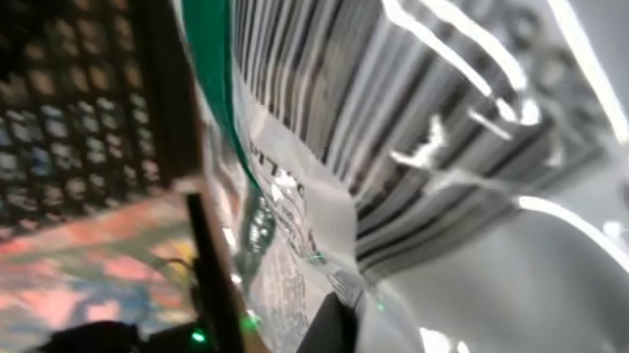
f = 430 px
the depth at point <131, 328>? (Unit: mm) Depth: 466 millimetres.
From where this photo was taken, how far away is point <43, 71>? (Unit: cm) Approximately 35.1 centimetres.
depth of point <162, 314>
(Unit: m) It's about 1.458 metres away.
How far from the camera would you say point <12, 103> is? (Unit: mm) 357 millimetres.
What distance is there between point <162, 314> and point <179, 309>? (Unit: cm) Approximately 5.6 centimetres.
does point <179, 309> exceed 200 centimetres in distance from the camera Nope.
